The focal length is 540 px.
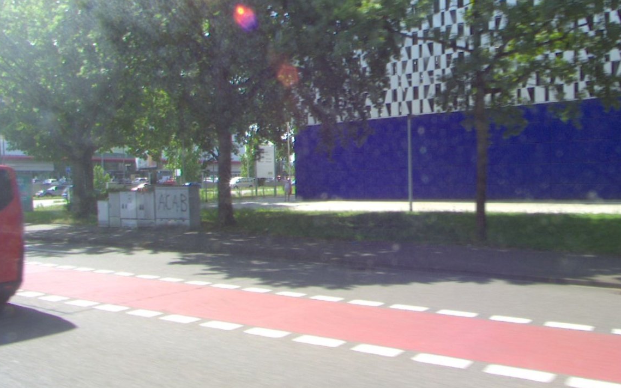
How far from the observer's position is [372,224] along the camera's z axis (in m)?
19.2

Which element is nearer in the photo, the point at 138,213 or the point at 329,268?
the point at 329,268

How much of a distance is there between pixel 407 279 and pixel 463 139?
20.5 meters

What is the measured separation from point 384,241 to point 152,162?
39501 mm

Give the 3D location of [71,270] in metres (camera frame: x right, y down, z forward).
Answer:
(-4.78, 1.50, 11.55)

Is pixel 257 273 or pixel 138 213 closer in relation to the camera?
pixel 257 273

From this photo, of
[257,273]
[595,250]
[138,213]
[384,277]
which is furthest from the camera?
[138,213]

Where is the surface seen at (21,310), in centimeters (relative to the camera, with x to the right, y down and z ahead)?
(-381, 150, 768)

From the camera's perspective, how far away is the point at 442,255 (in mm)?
12175

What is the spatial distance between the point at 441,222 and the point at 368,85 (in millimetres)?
5189

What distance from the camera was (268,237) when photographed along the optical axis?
1729cm

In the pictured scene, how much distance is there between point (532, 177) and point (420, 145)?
6.81 metres

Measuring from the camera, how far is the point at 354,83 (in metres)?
17.5

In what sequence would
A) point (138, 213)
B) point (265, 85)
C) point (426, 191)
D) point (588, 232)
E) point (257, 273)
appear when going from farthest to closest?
point (426, 191) > point (138, 213) > point (265, 85) > point (588, 232) > point (257, 273)

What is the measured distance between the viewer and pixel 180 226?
68.0ft

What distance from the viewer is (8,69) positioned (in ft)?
83.6

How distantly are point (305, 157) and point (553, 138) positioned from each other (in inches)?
644

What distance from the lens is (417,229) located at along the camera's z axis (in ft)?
56.8

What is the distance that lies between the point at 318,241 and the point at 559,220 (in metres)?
8.08

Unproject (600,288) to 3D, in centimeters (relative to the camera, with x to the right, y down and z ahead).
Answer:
(488, 153, 850)

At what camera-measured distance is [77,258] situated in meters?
13.8

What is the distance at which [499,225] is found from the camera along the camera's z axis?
1670 centimetres

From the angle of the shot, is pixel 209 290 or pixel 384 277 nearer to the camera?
pixel 209 290
